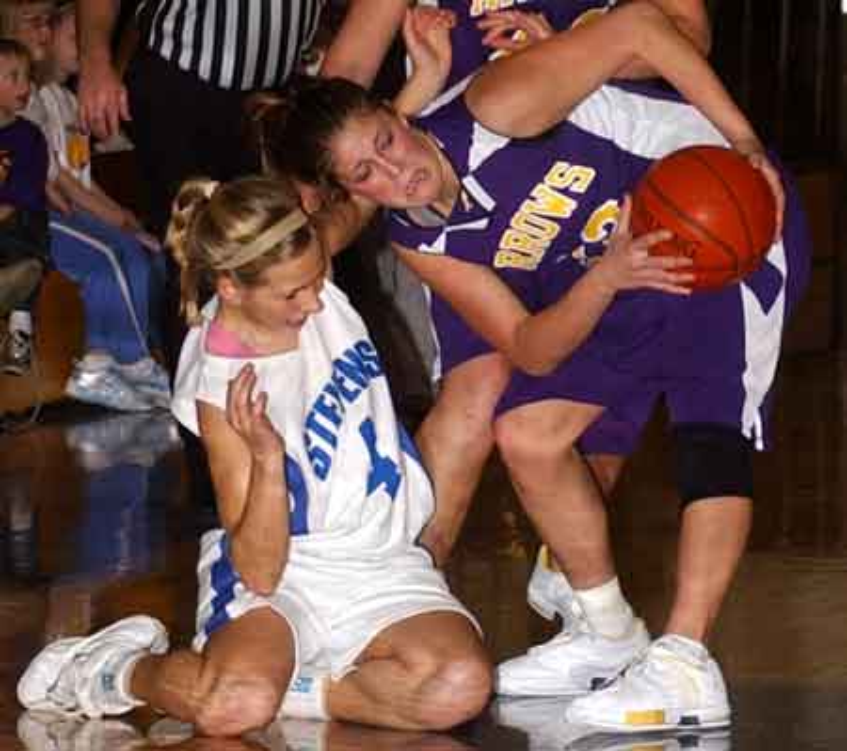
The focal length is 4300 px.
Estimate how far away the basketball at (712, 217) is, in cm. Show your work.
Endpoints: (630, 216), (776, 216)
Real size ≈ 22.7 cm
Apparent size = 776 − 630 = 146 px
Depth = focal length × real size / apparent size = 4300 × 22.7 / 146 = 668.6 cm
